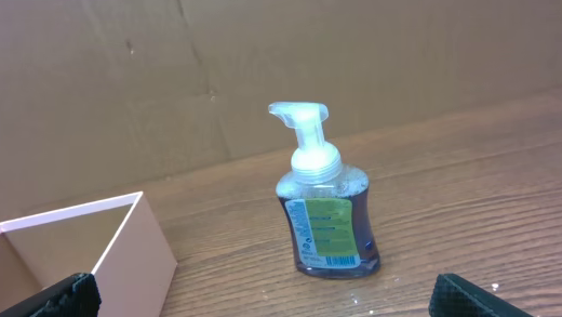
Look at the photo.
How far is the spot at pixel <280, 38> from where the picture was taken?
553 millimetres from the camera.
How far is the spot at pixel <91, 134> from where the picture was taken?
610 millimetres from the camera.
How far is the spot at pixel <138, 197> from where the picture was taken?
352 millimetres from the camera.
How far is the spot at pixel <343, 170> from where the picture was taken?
304 millimetres from the camera.
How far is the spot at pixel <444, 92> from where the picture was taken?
599 millimetres from the camera.
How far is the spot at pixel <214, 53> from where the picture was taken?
559 millimetres from the camera.
